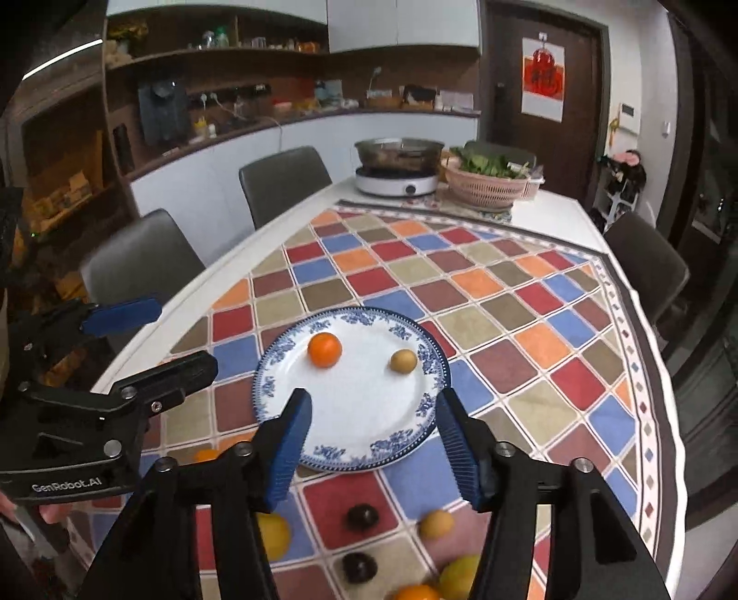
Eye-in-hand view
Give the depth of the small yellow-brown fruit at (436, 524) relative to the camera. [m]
Roughly 0.176 m from the viewpoint.
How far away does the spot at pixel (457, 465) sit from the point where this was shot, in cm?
About 8.8 cm.
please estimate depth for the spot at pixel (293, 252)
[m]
The spot at pixel (293, 252) sits about 0.536 m away.
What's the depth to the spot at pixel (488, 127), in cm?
That's 160.7 cm.
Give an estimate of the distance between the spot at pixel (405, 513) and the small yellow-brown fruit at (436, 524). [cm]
Close to 3.5 cm.
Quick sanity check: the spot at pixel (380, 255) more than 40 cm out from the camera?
yes
